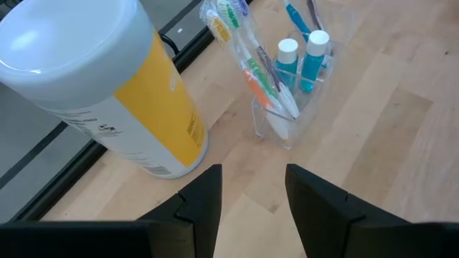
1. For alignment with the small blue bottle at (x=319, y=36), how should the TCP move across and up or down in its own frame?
Right 0.090 metres and up 0.067 metres.
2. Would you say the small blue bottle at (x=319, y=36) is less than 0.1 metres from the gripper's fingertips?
No.
